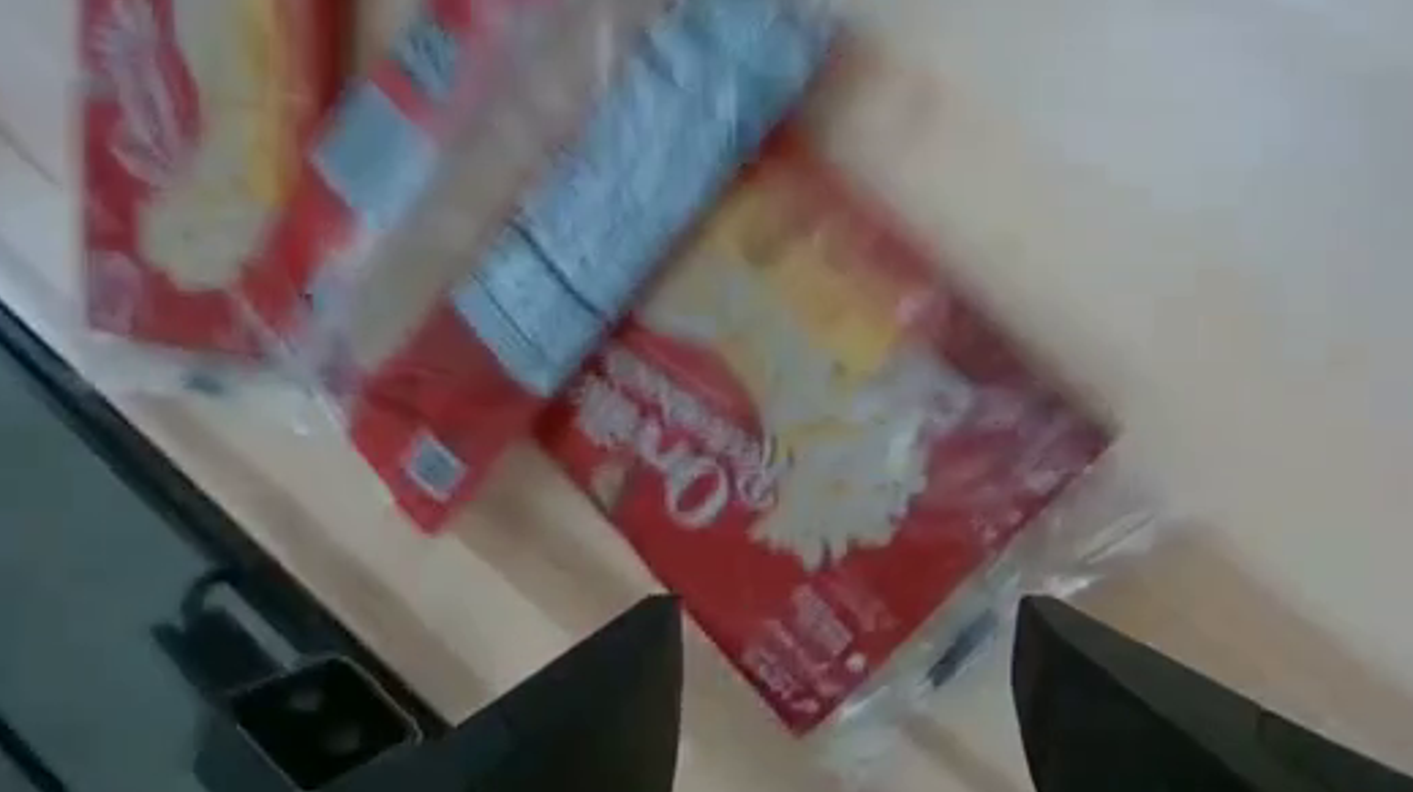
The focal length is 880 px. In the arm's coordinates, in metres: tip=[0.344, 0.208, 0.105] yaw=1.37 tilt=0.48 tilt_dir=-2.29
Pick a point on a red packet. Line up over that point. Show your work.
Red packet: at (809, 434)
Where the gripper would land: (991, 513)
Gap right in the image ≈ -0.046 m
Gap up in the image ≈ 0.015 m
Image right, in the arm's axes = (cos(yaw), sin(yaw)) = (cos(1.37), sin(1.37)) = (0.199, 0.980)
Image up, in the arm's axes = (-sin(yaw), cos(yaw)) = (-0.980, 0.199)
Move = gap right × image right + gap up × image up = -0.046 × (0.199, 0.980) + 0.015 × (-0.980, 0.199) = (-0.024, -0.042) m
Goal = tip + move = (0.344, 0.208) + (-0.024, -0.042) = (0.320, 0.166) m
Length of the move = √((-0.024)² + (-0.042)²) = 0.048 m
Lined up before moving (within 0.02 m)? 0.048 ≥ 0.02, so no
